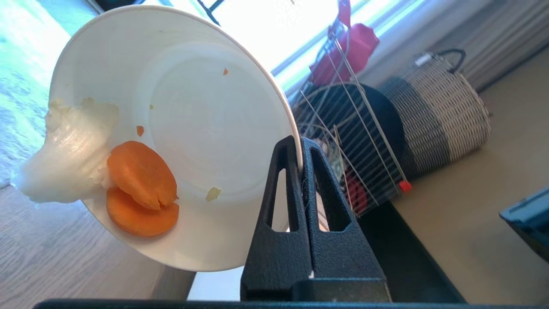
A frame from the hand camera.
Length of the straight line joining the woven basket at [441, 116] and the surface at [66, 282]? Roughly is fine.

Somewhere around 109 cm.

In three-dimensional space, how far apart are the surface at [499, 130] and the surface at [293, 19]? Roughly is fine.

About 114 cm.

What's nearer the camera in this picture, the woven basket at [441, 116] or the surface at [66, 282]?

The nearer one is the surface at [66, 282].

